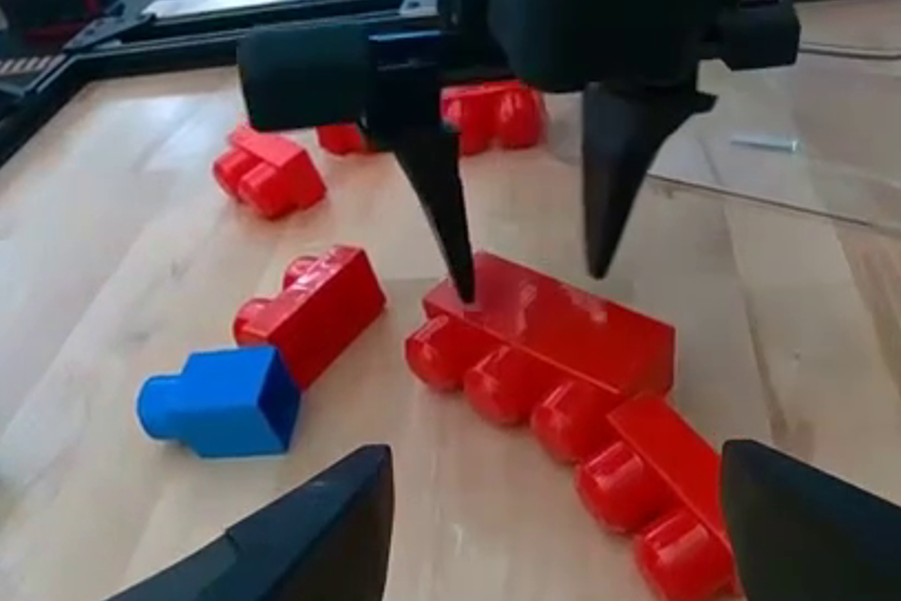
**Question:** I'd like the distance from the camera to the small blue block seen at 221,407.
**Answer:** 10.6 in

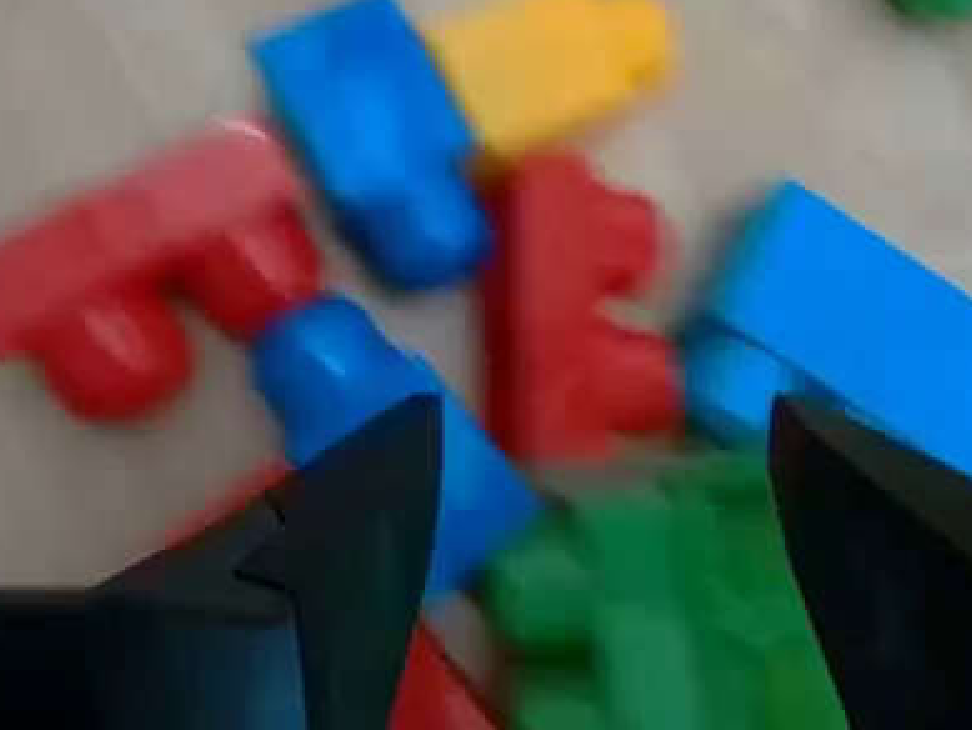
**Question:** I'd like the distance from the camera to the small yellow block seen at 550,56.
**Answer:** 6.8 in

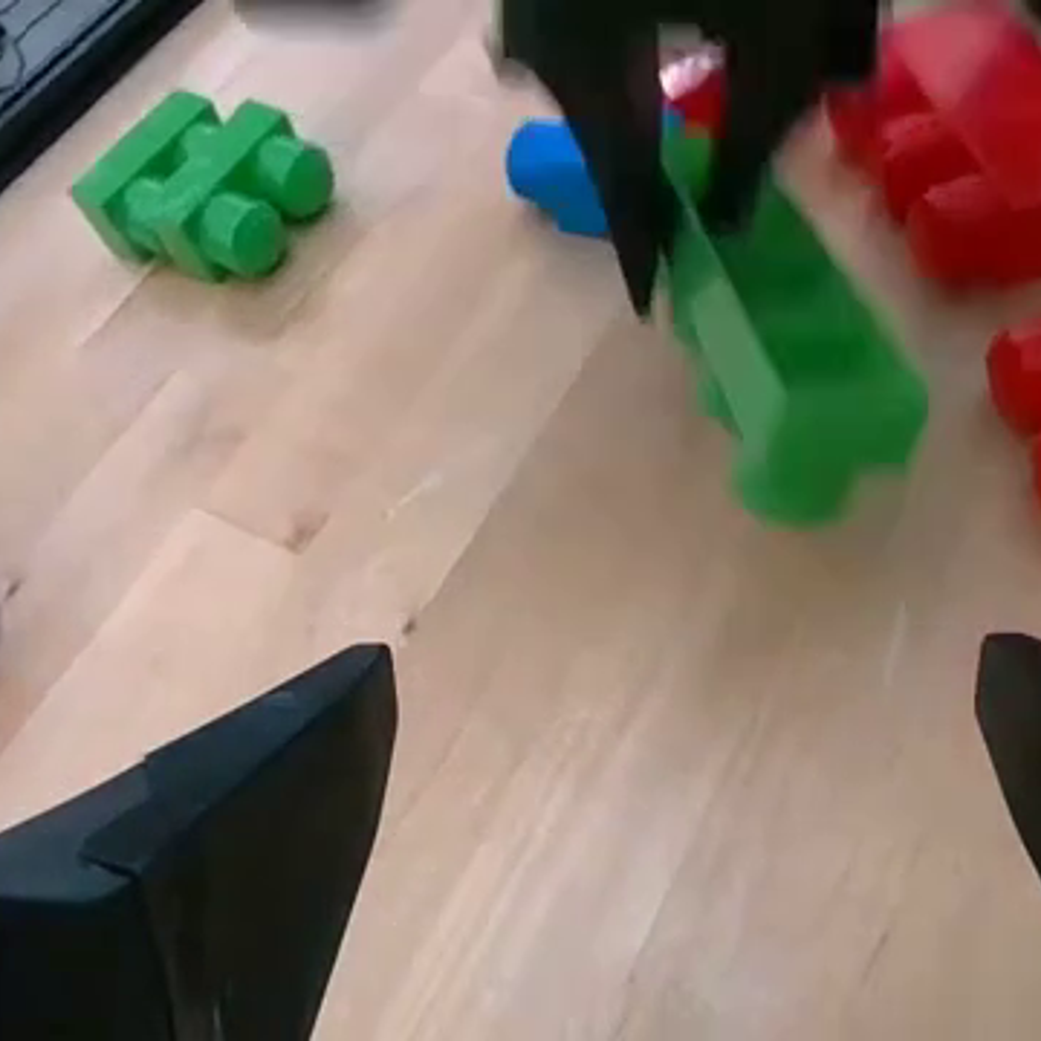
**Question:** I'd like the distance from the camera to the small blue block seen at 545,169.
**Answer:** 12.2 in

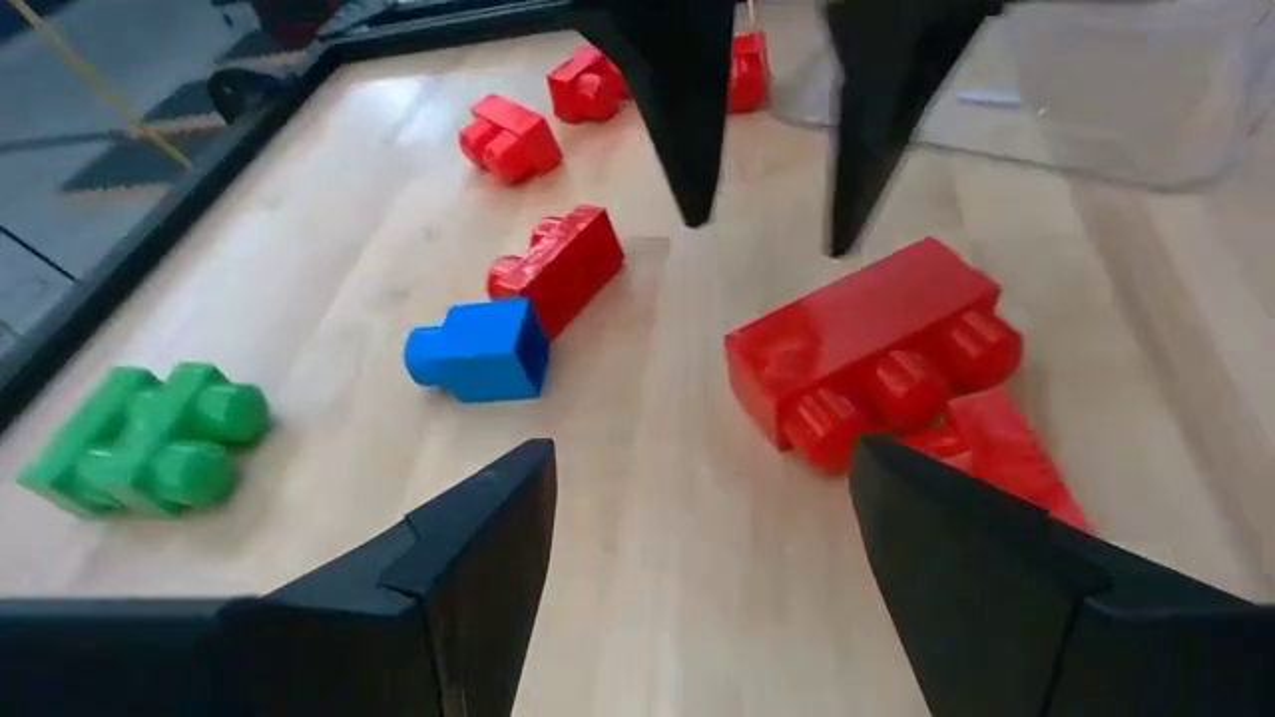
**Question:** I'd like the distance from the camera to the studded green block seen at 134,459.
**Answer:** 10.5 in

